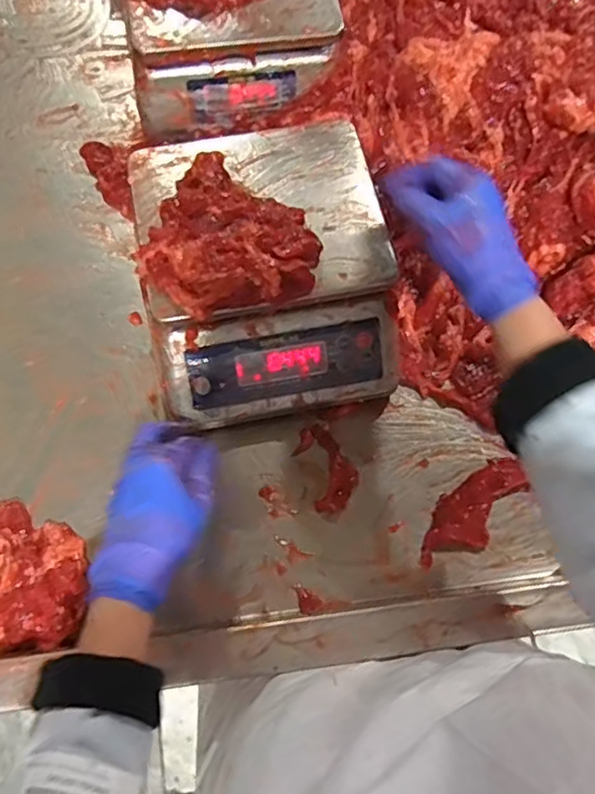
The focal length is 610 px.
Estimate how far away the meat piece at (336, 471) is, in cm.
58.4
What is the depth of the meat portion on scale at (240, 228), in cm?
51.6
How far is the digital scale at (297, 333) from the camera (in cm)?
59.2
